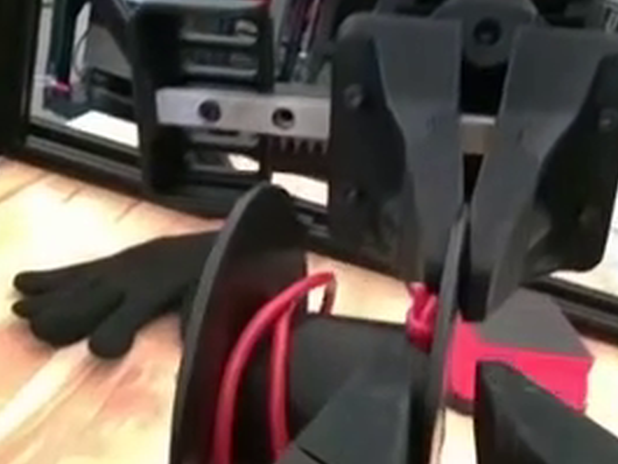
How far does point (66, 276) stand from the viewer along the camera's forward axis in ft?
1.743

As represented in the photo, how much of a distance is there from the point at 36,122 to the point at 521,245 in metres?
0.678

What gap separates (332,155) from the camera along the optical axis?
0.613 ft

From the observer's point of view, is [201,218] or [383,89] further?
[201,218]

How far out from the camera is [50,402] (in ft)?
1.431

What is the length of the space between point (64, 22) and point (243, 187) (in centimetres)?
259.0

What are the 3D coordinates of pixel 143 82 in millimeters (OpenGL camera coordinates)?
(-43, 39, -205)

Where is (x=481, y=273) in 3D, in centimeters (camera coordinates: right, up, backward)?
(2.9, -0.7, -12.5)

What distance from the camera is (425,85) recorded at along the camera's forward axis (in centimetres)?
16.9

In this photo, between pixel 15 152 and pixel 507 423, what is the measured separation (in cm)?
70.0

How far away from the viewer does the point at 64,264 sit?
57.3 centimetres

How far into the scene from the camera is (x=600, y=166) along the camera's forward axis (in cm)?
17.3

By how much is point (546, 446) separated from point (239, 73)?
0.511ft

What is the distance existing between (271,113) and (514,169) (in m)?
0.076

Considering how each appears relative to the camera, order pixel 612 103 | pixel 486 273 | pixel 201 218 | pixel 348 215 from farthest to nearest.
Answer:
pixel 201 218, pixel 348 215, pixel 612 103, pixel 486 273

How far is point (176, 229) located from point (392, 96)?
51.7 cm

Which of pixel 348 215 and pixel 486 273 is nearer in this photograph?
pixel 486 273

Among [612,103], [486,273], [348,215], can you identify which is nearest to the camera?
[486,273]

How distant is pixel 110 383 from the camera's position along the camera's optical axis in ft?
1.520

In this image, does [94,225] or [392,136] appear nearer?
[392,136]

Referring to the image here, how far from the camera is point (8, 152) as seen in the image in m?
0.714

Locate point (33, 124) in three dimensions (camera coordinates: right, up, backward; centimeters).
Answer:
(-25.8, 10.1, -74.2)

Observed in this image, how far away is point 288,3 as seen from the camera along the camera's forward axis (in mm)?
2470
